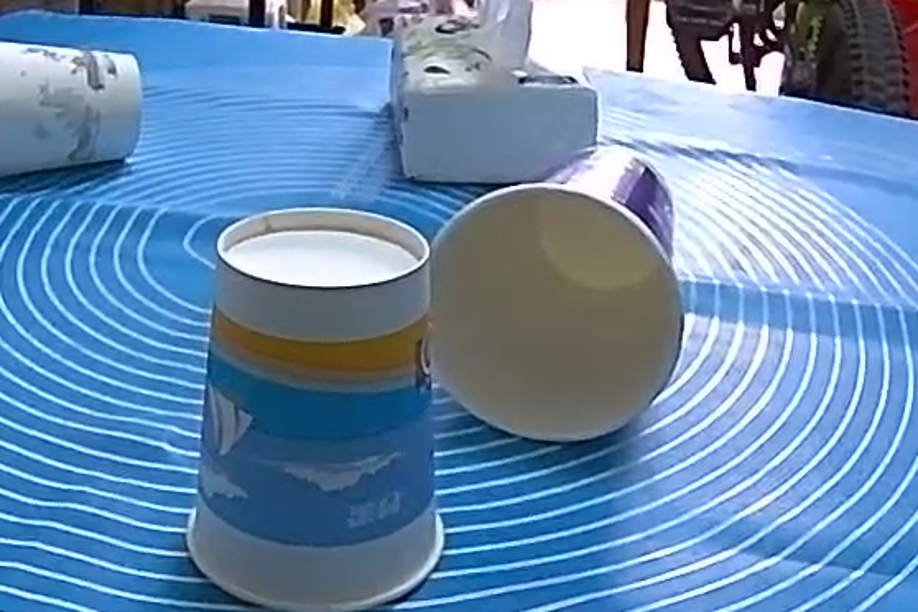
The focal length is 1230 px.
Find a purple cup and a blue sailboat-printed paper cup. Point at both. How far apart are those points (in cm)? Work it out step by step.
Purple cup: at (563, 313), depth ≈ 36.0 cm
Blue sailboat-printed paper cup: at (316, 436), depth ≈ 28.4 cm
Gap across the image ≈ 7.4 cm
Depth gap = 36.0 - 28.4 = 7.6 cm
Straight-line distance = sqrt(gap across the image^2 + depth gap^2) = sqrt(7.4^2 + 7.6^2) = 10.6 cm
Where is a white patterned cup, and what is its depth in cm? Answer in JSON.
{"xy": [48, 107], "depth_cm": 51.8}
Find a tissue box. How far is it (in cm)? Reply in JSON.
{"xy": [489, 99], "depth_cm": 54.0}
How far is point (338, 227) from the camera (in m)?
0.299
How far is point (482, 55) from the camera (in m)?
0.556
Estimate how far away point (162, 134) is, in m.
0.607
